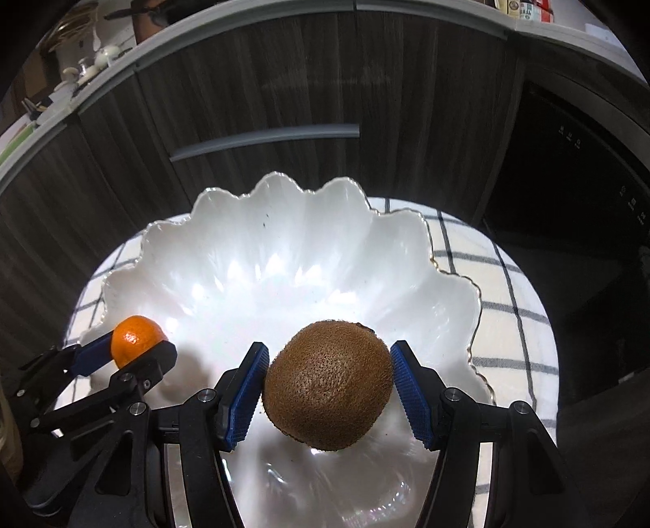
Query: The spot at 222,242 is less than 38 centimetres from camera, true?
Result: yes
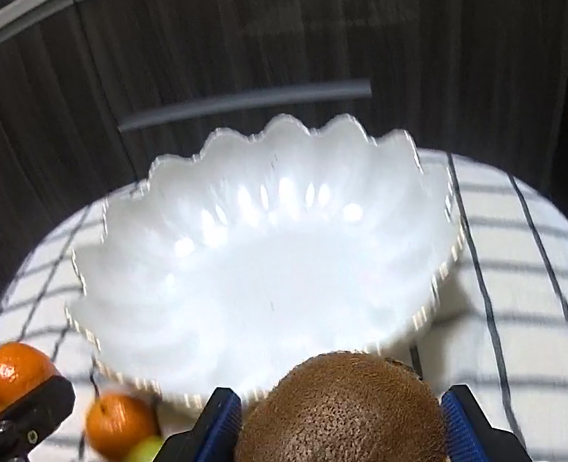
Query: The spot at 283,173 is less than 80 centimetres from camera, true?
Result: yes
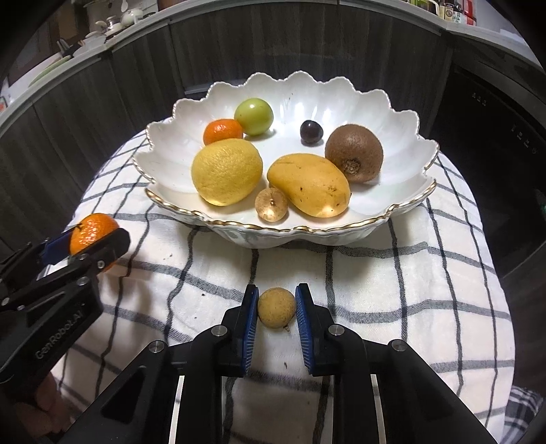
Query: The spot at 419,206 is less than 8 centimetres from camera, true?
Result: no
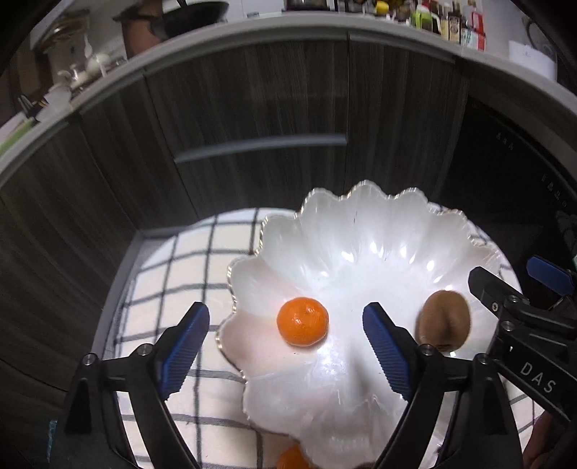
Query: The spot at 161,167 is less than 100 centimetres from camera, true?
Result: yes
